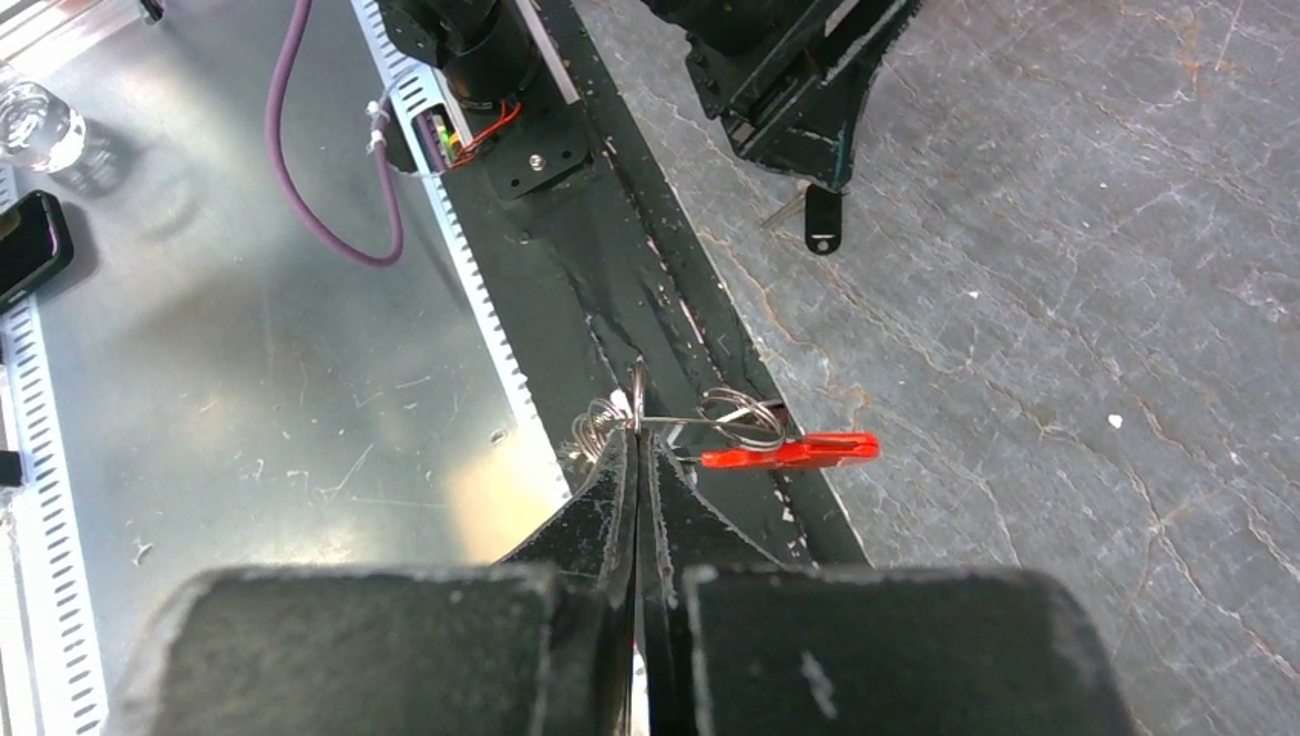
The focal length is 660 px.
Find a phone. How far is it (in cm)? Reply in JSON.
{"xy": [34, 226], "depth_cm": 53.1}
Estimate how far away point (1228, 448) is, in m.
0.335
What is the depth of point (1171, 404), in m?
0.345
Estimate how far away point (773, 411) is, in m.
0.390
